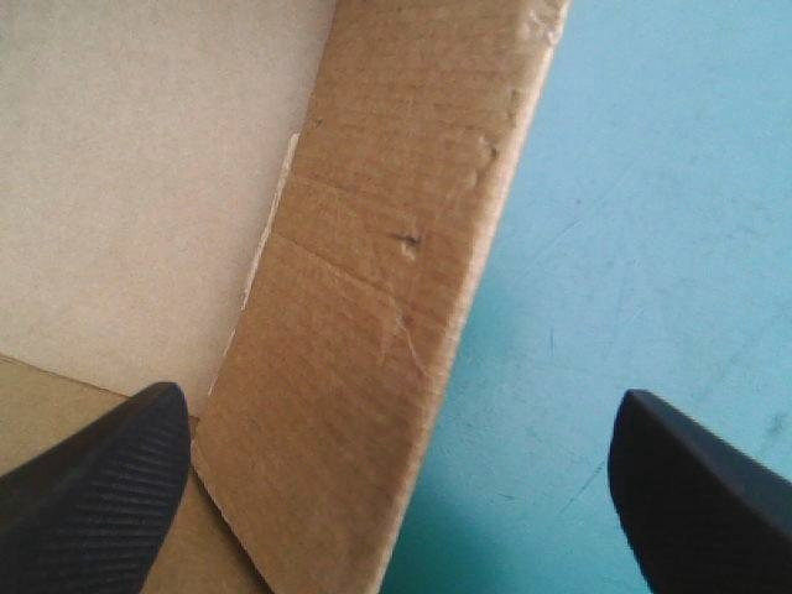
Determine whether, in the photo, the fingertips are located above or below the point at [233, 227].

below

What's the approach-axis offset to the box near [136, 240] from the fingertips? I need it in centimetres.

about 12.1 centimetres

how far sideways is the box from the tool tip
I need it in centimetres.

left: 10.1 centimetres

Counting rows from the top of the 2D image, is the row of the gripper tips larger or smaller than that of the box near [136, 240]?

larger

